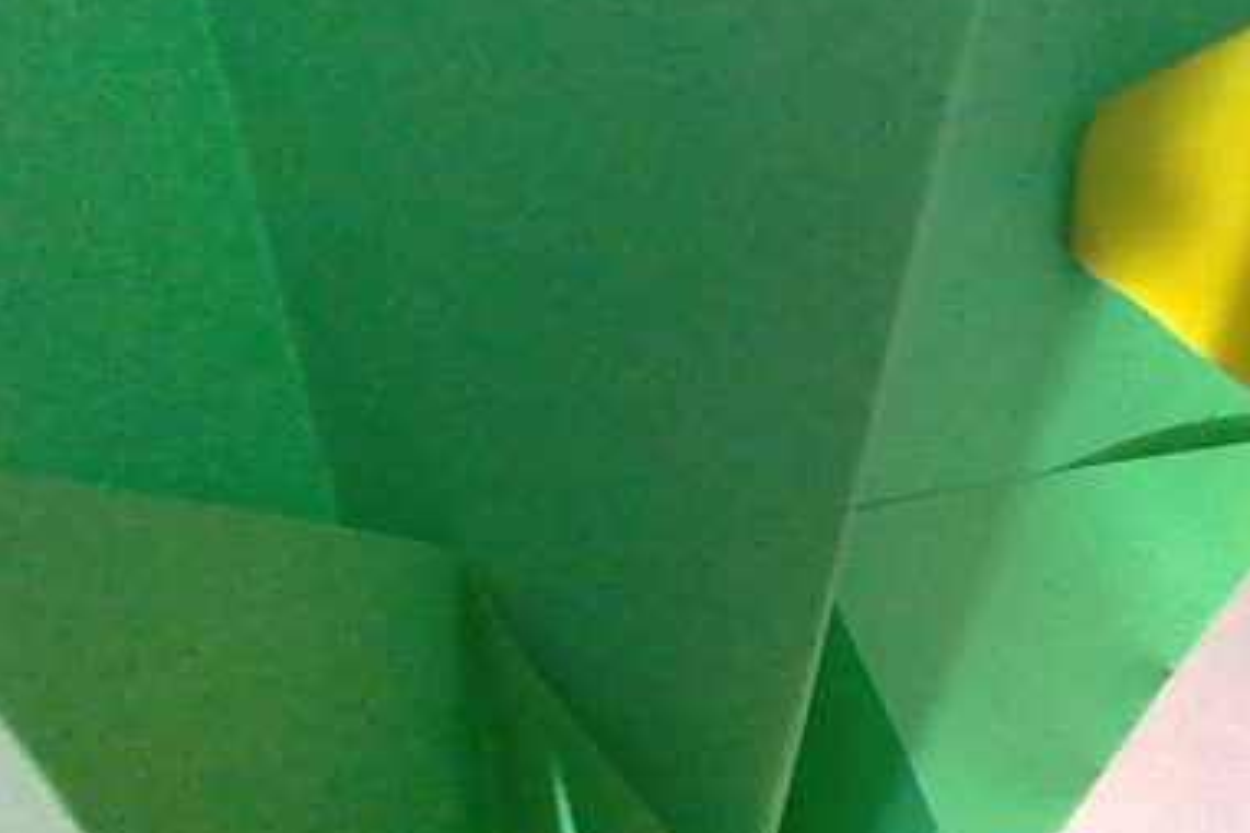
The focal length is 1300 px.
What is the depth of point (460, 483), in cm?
9.8
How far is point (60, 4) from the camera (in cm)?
8.9
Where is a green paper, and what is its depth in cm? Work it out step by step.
Pixel: (237, 696)
Edge pixels: (27, 745), (326, 526)
Span in pixels = √((326 - 27)² + (745 - 526)²) = 371 px
Real span ≈ 2.2 cm
Depth = focal length · real span / span in pixels = 1300 · 2.2 / 371 = 7.7 cm
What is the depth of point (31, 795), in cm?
9.8
